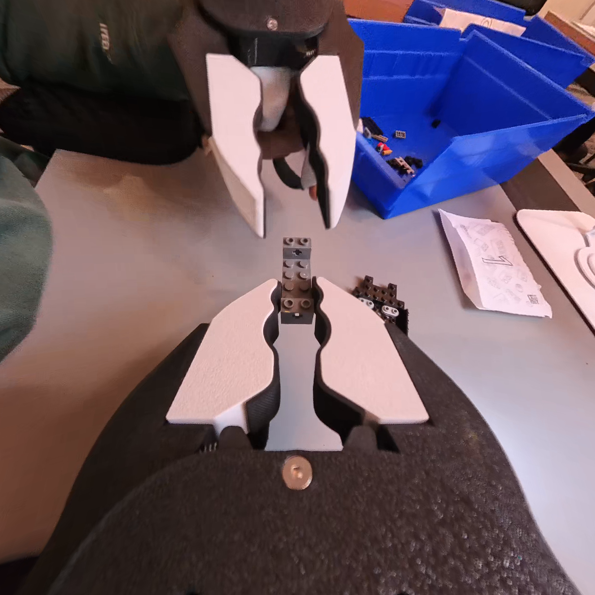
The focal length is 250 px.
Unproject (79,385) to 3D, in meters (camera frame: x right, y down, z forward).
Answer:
(-0.138, 0.056, 0.158)

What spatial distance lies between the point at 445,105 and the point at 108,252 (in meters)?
0.546

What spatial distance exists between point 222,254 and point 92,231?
10.7 cm

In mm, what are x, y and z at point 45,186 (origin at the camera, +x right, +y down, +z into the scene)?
(-222, -98, 220)

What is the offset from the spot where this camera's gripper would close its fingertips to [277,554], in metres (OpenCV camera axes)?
(-0.003, 0.049, -0.104)

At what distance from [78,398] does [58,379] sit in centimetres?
1.9

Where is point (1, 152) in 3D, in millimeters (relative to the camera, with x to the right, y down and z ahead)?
(-297, -145, 250)

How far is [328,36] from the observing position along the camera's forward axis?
0.139 meters

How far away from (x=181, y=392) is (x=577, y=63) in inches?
31.01

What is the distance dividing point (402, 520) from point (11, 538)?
7.69 inches

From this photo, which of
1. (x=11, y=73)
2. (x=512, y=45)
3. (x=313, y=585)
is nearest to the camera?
(x=313, y=585)

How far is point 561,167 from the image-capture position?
45.2cm

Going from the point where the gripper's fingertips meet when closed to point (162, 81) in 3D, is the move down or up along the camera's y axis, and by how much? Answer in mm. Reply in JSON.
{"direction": "up", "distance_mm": 204}

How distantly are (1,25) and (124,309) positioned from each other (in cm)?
28.2

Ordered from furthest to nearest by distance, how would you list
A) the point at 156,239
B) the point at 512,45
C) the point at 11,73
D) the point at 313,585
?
1. the point at 512,45
2. the point at 11,73
3. the point at 156,239
4. the point at 313,585

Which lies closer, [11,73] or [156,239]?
[156,239]

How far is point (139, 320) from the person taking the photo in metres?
0.184

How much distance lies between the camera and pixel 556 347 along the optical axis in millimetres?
251

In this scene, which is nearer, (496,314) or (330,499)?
(330,499)

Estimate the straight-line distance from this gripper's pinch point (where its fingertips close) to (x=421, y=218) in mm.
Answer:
237

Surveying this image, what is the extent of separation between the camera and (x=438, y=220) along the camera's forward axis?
0.309 meters

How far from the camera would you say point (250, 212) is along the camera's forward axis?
0.137 meters

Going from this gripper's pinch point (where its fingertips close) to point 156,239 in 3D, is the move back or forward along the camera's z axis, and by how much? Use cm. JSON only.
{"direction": "forward", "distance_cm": 7.4}

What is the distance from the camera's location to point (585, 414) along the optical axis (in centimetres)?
22.1

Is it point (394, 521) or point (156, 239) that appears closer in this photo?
point (394, 521)

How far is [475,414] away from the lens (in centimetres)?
6.4

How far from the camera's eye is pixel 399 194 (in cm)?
23.9
